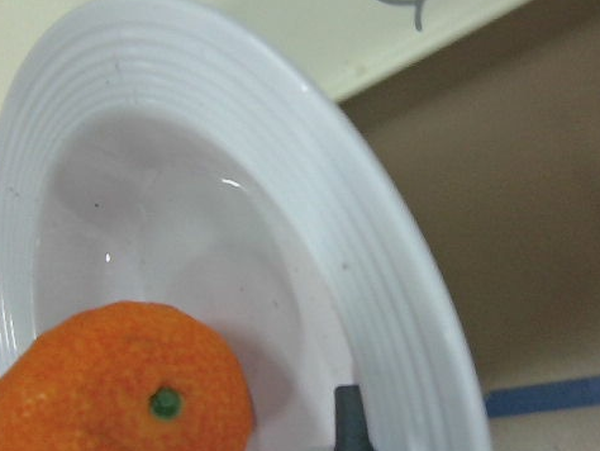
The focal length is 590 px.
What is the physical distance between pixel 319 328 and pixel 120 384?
2.21 inches

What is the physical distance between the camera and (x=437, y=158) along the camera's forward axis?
0.666ft

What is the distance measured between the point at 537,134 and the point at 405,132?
0.045 metres

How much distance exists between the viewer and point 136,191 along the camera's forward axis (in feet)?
0.656

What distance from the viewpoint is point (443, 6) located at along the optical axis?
190 millimetres

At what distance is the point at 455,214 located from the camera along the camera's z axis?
0.203 meters

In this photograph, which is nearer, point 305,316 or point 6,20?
point 305,316

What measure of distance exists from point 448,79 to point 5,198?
0.546 ft

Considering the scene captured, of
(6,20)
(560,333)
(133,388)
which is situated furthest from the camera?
(6,20)

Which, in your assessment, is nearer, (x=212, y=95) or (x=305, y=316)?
(x=212, y=95)

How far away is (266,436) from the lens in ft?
0.625

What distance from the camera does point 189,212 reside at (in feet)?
0.636

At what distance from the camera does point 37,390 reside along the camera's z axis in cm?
16.0

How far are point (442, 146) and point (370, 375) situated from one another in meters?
0.102

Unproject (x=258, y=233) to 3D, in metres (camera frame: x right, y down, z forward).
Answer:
(-0.012, 0.002, 0.175)

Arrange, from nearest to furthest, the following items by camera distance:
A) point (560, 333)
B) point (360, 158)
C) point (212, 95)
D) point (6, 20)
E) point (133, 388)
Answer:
point (360, 158) → point (212, 95) → point (133, 388) → point (560, 333) → point (6, 20)

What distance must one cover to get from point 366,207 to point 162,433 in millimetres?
98

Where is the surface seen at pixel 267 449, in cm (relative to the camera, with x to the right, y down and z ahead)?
(-1.0, 7.1, 19.0)

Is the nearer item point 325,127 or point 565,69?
point 325,127

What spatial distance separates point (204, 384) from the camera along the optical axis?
17.9 centimetres

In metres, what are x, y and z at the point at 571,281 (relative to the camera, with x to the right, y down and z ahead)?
(0.087, 0.018, 0.185)

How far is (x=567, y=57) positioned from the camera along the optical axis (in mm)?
173

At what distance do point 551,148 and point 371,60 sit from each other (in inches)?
2.72
